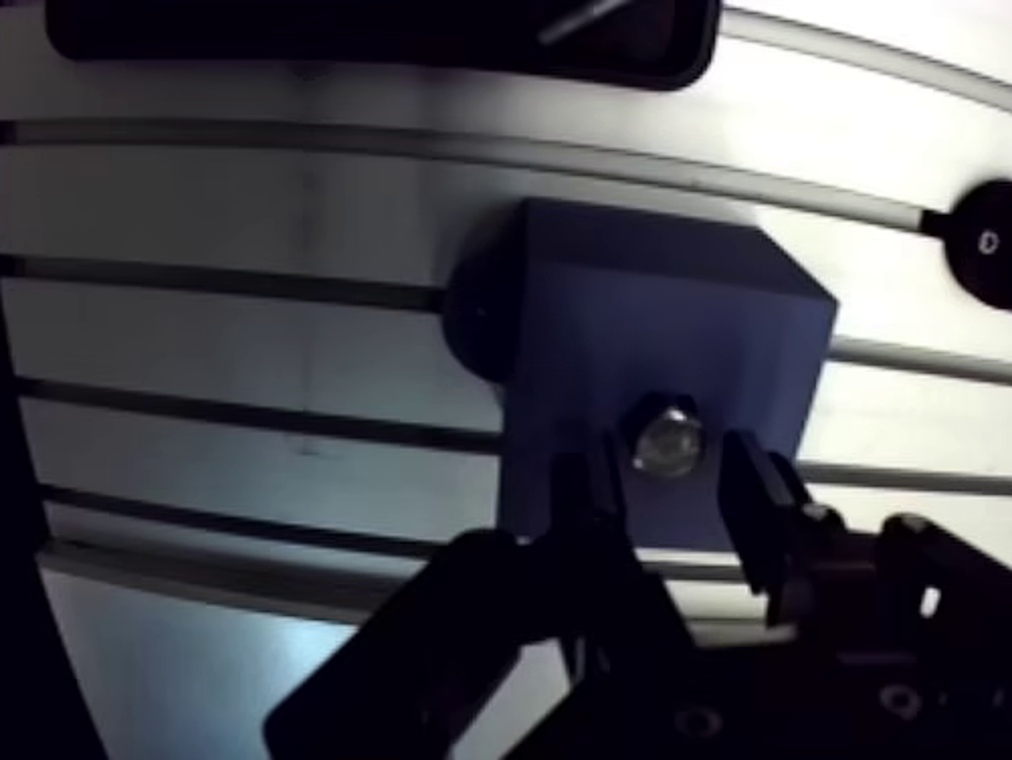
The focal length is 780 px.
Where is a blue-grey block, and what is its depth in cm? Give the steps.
Pixel: (677, 308)
Endpoints: (516, 365), (813, 395)
Size in pixels = √((813 - 516)² + (395 - 365)²) = 299 px
Physical size ≈ 7.2 cm
Distance = focal length × physical size / size in pixels = 780 × 7.2 / 299 = 18.8 cm
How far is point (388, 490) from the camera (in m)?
0.278
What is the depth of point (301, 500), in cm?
28.0
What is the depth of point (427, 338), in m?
0.252
